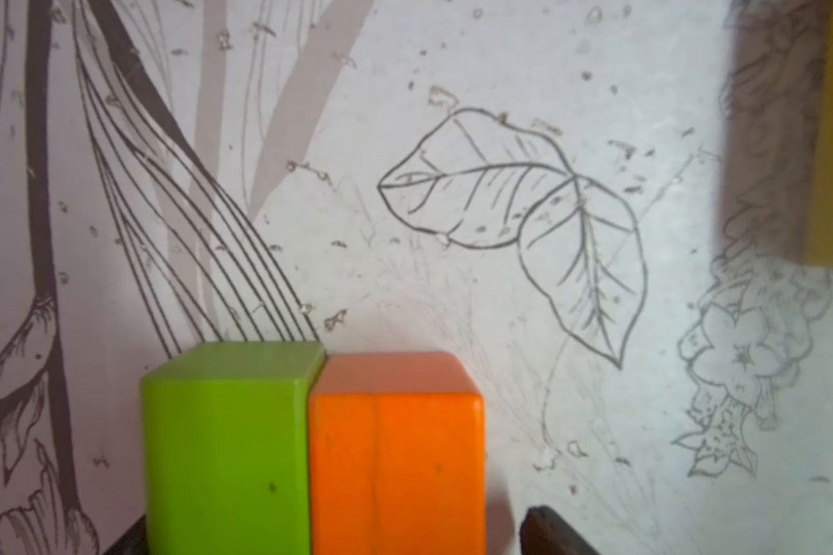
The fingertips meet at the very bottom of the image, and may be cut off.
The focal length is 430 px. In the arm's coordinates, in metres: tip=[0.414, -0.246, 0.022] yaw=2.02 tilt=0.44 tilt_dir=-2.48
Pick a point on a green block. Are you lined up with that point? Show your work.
Green block: at (227, 398)
Going straight down, the gripper lands at: (356, 530)
Offset right in the image ≈ -0.020 m
Offset up in the image ≈ 0.033 m
Image right, in the arm's axes = (cos(yaw), sin(yaw)) = (cos(2.02), sin(2.02)) = (-0.434, 0.901)
Image up, in the arm's axes = (-sin(yaw), cos(yaw)) = (-0.901, -0.434)
Move = offset right * image right + offset up * image up = -0.020 * (-0.434, 0.901) + 0.033 * (-0.901, -0.434) = (-0.021, -0.032) m
Target = tip + move = (0.414, -0.246) + (-0.021, -0.032) = (0.393, -0.278) m
Length of the move = sqrt((-0.021)^2 + (-0.032)^2) = 0.038 m
Lined up (within 0.02 m)? 0.038 >= 0.02, so no
